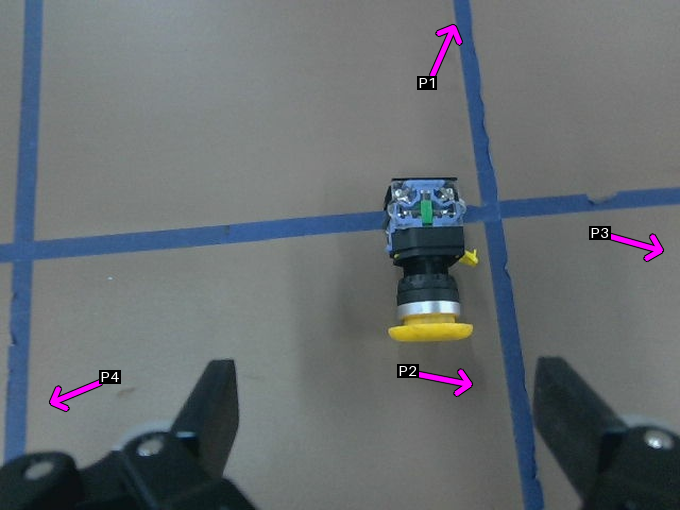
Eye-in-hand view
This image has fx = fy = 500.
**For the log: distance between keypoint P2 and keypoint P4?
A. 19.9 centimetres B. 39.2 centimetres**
A

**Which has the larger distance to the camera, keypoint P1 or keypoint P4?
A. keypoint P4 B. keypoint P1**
B

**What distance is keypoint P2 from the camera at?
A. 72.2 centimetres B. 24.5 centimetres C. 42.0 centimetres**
B

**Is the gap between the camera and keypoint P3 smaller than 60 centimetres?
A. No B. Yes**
B

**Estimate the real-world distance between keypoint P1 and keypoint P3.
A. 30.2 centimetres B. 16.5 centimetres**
B

